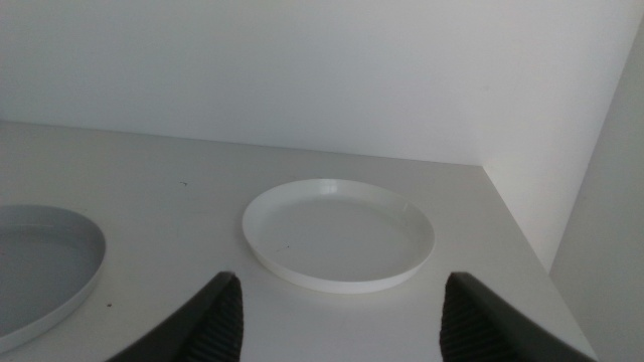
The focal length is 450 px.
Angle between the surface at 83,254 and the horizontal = 4 degrees
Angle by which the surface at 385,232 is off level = 1 degree
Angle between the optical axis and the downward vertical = 65 degrees
